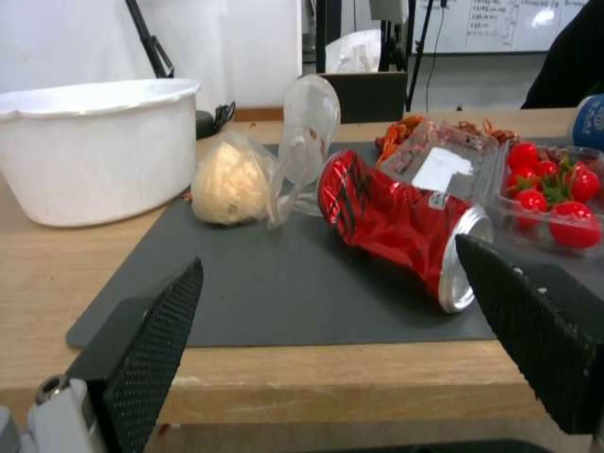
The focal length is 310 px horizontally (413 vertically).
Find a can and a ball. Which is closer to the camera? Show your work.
Can: pixel (397, 223), depth ≈ 23.0 cm
Ball: pixel (229, 184), depth ≈ 30.0 cm
Comparison: 23.0 < 30.0
Answer: can
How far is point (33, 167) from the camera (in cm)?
29.2
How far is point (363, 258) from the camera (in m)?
0.266
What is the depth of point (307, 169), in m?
0.361
